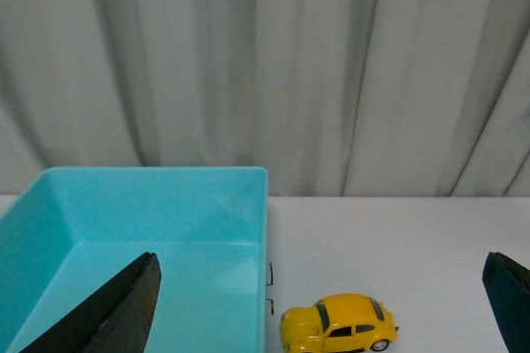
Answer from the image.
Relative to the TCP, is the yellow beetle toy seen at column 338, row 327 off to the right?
Yep.
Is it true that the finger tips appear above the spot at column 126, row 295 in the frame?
Yep.
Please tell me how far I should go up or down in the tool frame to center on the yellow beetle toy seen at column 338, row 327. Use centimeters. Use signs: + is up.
-22
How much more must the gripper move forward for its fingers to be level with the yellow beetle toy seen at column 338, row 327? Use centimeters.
15
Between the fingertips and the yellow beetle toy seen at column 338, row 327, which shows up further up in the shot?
The fingertips.
